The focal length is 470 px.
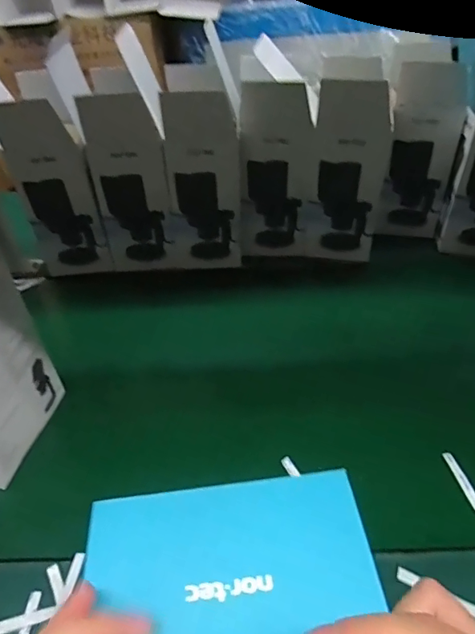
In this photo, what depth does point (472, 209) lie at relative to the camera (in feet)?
2.549

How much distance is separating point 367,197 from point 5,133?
0.555 m

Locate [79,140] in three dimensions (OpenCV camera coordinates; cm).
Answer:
(-23.4, -26.3, 69.5)

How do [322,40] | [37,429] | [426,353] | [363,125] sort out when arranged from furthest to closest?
[322,40]
[426,353]
[363,125]
[37,429]

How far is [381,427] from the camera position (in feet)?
2.553

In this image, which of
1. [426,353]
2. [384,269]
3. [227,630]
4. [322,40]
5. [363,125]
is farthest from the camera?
[322,40]

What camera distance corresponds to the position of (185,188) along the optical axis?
28.93 inches

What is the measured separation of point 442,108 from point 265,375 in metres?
0.547

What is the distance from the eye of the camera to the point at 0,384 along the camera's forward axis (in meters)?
0.508

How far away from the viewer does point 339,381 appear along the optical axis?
2.747ft

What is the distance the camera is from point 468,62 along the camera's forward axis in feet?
2.236

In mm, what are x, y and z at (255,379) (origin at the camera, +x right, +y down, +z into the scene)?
(35, 119, 900)

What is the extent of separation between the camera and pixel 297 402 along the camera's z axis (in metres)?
0.865

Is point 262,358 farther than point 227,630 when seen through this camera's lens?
Yes

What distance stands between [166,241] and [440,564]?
0.600 m

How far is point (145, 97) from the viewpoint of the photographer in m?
0.666

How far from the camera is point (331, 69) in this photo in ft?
2.517

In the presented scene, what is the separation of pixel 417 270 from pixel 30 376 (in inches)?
25.50

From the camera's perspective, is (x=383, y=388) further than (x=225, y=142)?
Yes

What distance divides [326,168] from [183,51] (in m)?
0.788

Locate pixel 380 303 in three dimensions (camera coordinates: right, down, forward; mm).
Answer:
(253, -23, 829)

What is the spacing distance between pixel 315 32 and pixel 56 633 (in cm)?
148.5

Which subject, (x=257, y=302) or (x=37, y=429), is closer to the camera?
(x=37, y=429)
